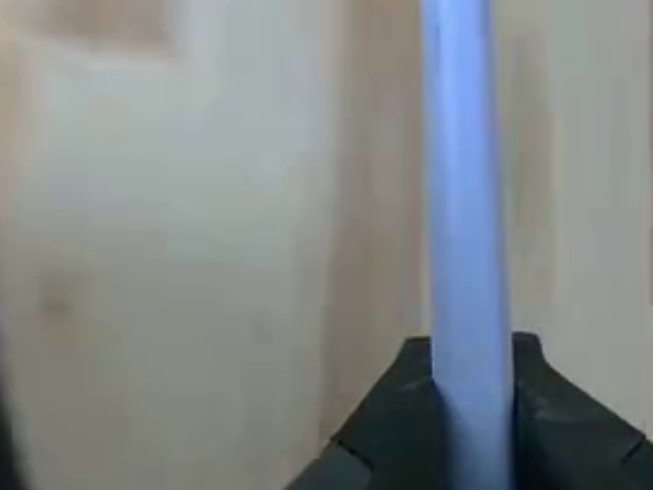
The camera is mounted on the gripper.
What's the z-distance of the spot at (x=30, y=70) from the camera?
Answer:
~261 millimeters
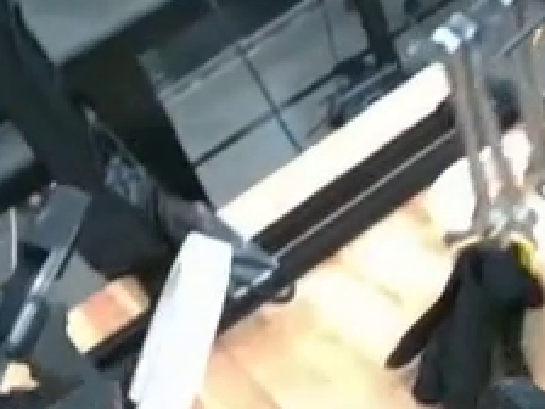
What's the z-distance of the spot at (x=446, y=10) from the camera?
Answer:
~3128 millimeters
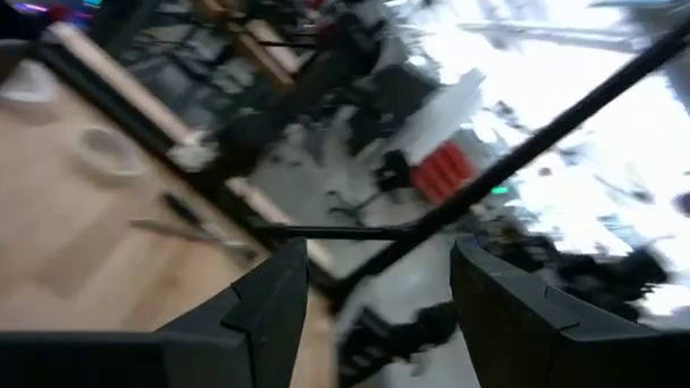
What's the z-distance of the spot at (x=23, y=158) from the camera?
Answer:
~443 millimeters
